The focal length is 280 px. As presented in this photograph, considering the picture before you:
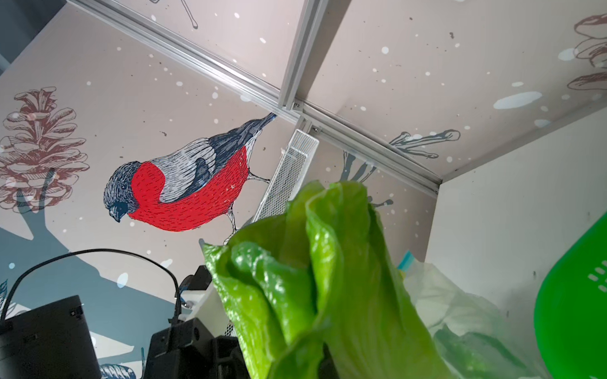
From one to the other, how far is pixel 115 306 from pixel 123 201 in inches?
7.25

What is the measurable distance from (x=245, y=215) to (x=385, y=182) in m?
0.36

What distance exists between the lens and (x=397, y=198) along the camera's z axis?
27.95 inches

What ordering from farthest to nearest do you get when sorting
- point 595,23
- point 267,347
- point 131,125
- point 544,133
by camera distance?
point 131,125
point 544,133
point 595,23
point 267,347

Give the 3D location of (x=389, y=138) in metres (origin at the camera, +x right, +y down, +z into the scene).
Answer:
(0.206, -0.114, 0.682)

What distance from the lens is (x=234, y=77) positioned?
65.5 cm

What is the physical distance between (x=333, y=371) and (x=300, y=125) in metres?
0.61

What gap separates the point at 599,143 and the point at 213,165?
2.068 ft

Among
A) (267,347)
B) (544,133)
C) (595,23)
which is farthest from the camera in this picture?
(544,133)

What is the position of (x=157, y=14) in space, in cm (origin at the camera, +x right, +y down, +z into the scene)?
(-32.1, -35.6, 61.6)

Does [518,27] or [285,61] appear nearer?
[518,27]

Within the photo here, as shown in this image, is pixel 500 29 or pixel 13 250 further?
pixel 13 250

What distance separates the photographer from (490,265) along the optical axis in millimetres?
444

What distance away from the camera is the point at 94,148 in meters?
0.56

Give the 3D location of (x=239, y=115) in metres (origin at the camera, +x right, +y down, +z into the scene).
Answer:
(-0.150, -0.161, 0.660)

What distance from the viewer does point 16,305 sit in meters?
0.46

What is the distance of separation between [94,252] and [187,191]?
7.63 inches

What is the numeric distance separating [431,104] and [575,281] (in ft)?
1.29

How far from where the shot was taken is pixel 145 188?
56.8 cm

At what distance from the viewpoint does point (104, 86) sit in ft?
1.97

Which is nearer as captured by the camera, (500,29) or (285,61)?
(500,29)

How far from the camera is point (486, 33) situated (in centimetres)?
42.5

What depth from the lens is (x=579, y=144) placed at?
1.301ft
